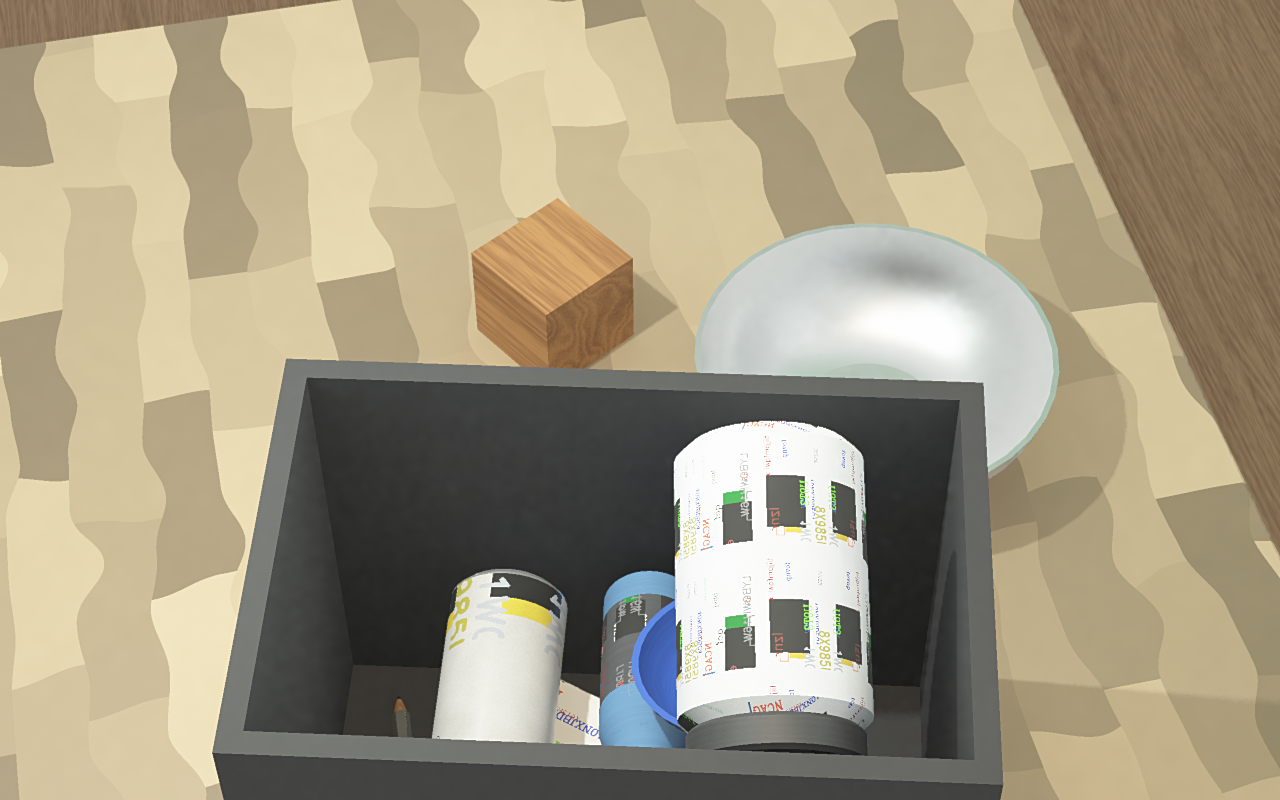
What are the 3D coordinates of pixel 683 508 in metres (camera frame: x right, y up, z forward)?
(0.018, -0.044, 1.029)

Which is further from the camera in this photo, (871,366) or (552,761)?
(871,366)

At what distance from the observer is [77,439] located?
4.426 ft

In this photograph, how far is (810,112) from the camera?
1.51 meters

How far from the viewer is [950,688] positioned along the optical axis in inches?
42.20

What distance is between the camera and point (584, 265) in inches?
52.96

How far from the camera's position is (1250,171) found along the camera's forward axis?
2.73 m

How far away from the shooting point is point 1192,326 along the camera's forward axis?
2.59m

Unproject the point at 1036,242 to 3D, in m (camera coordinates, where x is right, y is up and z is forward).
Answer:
(0.226, 0.090, 1.439)

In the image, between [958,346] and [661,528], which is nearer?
[661,528]

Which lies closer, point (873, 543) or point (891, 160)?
point (873, 543)

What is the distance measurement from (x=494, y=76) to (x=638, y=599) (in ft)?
1.61

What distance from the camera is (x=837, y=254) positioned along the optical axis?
1378 mm

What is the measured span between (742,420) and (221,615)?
32.9 centimetres

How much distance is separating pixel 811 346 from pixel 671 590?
0.874ft

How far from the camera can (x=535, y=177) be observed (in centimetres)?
147.5

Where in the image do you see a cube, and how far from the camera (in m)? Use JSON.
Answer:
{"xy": [553, 290], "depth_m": 1.334}

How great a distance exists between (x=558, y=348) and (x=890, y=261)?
189 mm
